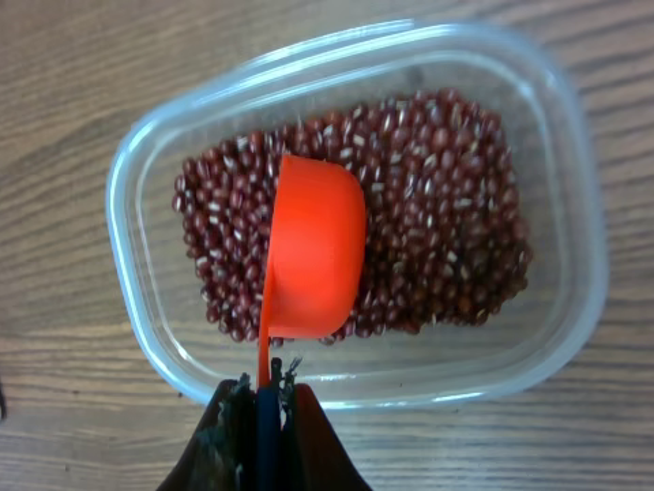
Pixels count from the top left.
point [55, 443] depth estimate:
10.8 in
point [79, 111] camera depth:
9.3 in
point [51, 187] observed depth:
9.7 in
